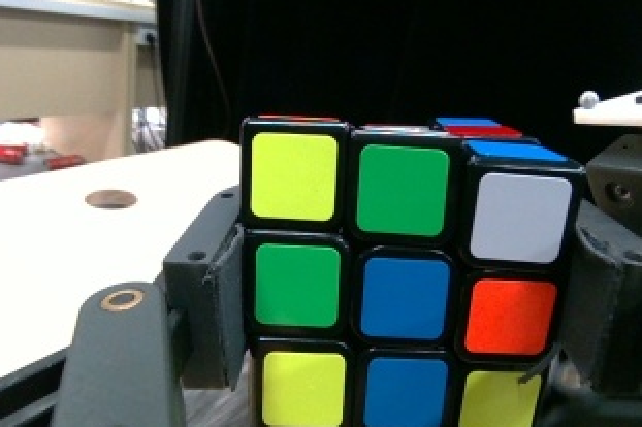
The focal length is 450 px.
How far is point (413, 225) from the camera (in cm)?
8.3
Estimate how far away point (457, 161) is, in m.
0.080
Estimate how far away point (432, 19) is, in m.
1.176
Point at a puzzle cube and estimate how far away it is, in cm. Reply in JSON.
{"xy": [294, 147], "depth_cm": 8.1}
